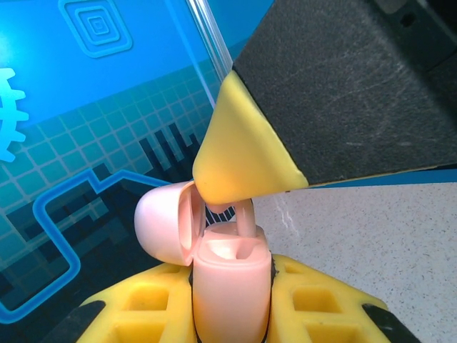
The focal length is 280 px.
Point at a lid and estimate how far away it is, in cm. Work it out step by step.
Pixel: (170, 211)
Edges: (169, 185), (169, 262)
Size in pixels = 262 - 185 = 77 px
Real size ≈ 2.2 cm
Depth = focal length * real size / size in pixels = 280 * 2.2 / 77 = 8.0 cm
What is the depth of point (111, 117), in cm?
55.9
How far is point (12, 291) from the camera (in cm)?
42.6
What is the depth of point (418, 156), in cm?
5.3
